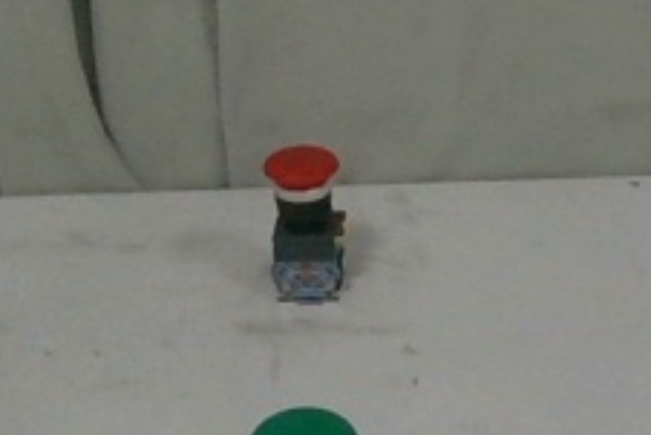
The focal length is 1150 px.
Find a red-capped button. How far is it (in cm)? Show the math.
Location: (295, 168)
Edges: (263, 168), (338, 168)
Apparent span = 338 - 263 = 75 px
Real span ≈ 3.7 cm
Depth = focal length × real span / apparent span = 1150 × 3.7 / 75 = 56.7 cm
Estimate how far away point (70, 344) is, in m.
0.58
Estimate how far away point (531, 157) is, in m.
0.70
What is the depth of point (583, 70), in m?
0.66
